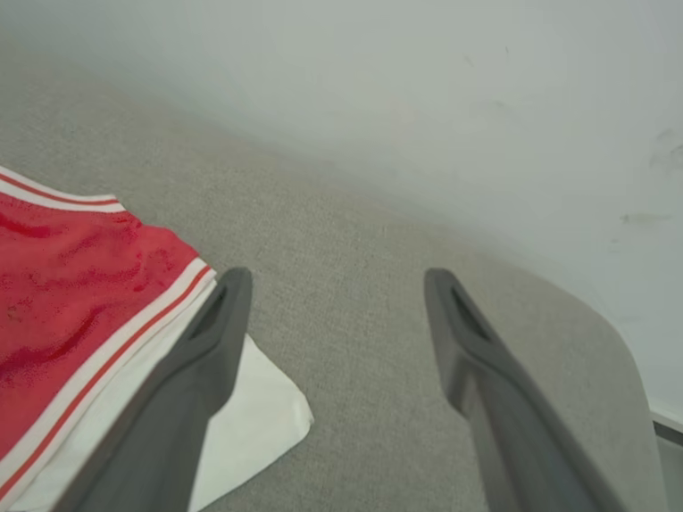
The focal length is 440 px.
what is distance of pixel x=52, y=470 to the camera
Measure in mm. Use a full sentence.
From where the picture was taken, pixel x=52, y=470 is about 194 mm away.
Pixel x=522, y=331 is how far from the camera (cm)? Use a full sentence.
The distance between the lens and pixel x=522, y=331 is 35.3 cm.
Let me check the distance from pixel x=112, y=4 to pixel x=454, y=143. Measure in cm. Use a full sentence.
The distance of pixel x=112, y=4 from pixel x=454, y=143 is about 40.5 cm.
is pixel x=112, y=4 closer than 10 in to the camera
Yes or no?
No.
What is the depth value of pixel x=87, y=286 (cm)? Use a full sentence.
The range from the camera to pixel x=87, y=286 is 25.3 cm.
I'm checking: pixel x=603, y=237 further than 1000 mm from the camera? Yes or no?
No.
